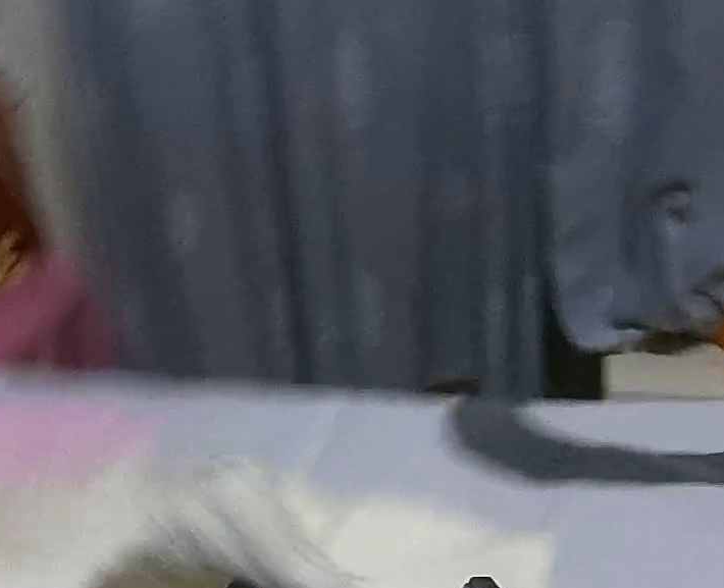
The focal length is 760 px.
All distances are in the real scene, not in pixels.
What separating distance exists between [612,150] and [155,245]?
69.8 centimetres

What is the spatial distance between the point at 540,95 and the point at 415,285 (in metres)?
0.34

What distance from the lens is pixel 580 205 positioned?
3.111 ft

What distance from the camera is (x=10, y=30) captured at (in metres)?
1.16

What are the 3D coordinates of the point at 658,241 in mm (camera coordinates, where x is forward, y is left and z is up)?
(895, -370, 75)

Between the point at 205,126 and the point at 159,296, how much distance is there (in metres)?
0.30

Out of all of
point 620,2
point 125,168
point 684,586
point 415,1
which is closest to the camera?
point 684,586

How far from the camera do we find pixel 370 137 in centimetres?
104.6

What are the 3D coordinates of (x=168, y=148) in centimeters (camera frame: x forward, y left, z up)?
(107.9, 28.4, 22.1)

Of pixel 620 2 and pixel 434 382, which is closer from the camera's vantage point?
pixel 620 2

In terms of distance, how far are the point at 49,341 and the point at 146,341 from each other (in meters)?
0.17

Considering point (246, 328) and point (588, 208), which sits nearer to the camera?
point (588, 208)

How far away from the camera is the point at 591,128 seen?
91.6cm

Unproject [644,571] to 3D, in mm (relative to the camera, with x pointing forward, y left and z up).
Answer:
(140, -59, -56)

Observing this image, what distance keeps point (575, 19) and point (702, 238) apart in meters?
0.32

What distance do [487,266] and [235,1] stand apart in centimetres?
51.7

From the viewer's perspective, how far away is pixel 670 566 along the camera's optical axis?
140mm

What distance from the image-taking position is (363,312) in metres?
1.14

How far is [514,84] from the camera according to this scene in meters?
0.96

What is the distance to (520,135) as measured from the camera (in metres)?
0.98

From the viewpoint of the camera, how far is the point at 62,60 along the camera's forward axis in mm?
1105

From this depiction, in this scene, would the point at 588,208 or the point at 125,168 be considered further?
the point at 125,168

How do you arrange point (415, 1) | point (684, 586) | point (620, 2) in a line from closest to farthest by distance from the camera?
1. point (684, 586)
2. point (620, 2)
3. point (415, 1)
